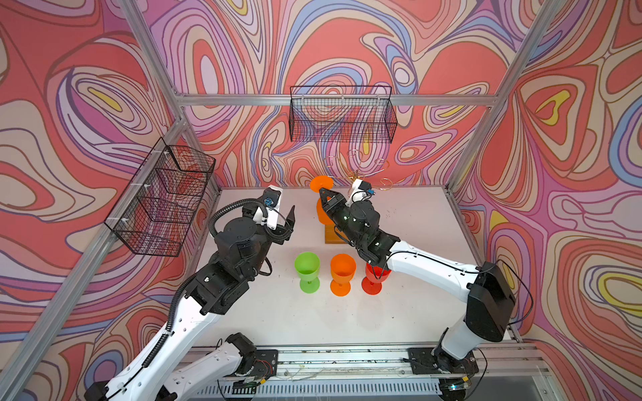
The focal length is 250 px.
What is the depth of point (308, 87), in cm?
91.9
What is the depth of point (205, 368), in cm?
54.2
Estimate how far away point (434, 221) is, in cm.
111.0
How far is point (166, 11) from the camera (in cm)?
73.1
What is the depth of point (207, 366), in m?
0.546
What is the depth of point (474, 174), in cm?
110.7
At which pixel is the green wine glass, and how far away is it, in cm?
(308, 264), 83.8 cm
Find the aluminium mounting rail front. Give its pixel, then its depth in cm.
(346, 374), 73.6 cm
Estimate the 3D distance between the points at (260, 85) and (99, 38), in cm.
44.3
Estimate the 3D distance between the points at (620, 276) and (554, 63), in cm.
60.9
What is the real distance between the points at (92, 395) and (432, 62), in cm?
119.3
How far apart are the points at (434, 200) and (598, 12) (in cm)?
76.8
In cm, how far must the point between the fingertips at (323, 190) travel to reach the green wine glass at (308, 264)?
26.8
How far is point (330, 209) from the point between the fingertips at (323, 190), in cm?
11.0
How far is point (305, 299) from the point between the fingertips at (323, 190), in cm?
41.0
